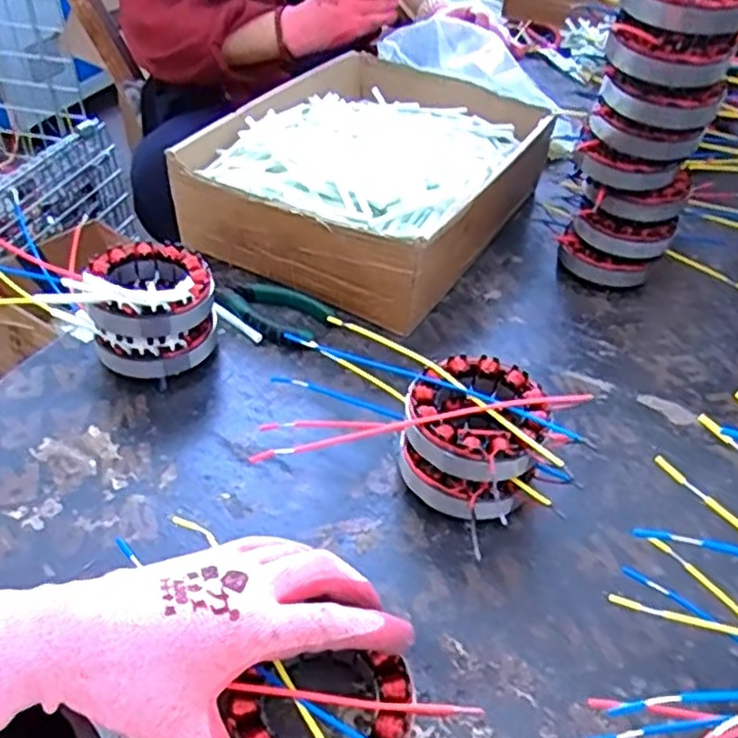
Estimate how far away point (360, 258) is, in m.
0.620
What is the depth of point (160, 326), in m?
0.475
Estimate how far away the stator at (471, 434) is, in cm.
43.3
